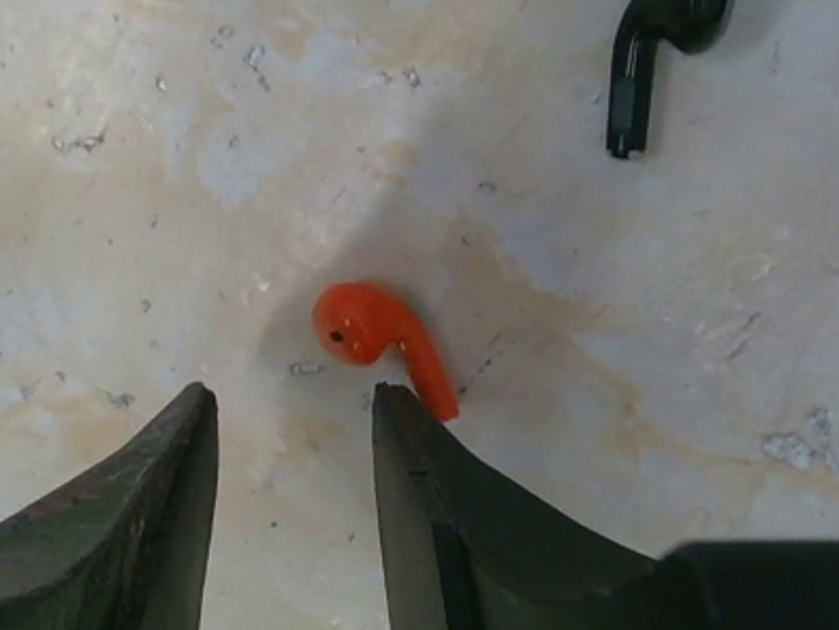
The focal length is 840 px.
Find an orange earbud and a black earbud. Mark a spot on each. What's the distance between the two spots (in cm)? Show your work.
Orange earbud: at (359, 319), depth ≈ 14.9 cm
Black earbud: at (684, 3), depth ≈ 11.6 cm
Offset across the image ≈ 6.3 cm
Depth offset = 14.9 − 11.6 = 3.3 cm
Total distance = √(offset across the image² + depth offset²) = √(6.3² + 3.3²) = 7.1 cm
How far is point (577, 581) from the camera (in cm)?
6.5
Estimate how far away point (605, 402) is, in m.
0.15
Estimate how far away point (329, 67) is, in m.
0.14
